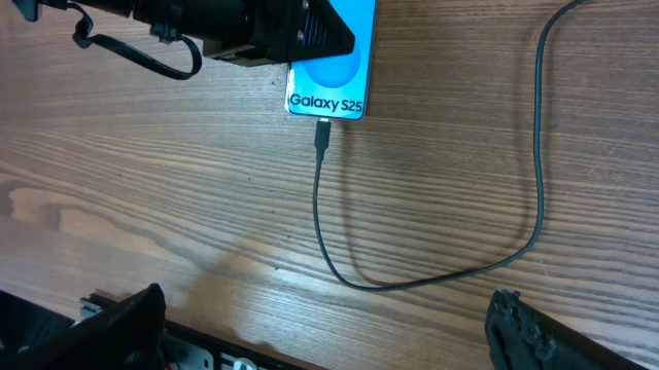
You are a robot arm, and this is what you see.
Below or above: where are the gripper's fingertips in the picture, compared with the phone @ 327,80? In the picture, the gripper's fingertips are below the phone @ 327,80.
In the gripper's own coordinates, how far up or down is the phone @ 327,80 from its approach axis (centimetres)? Shift 3.4 centimetres up.
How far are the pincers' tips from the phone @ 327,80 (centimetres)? The gap is 22.4 centimetres.
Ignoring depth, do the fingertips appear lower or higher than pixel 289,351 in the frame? The fingertips are higher in the frame.
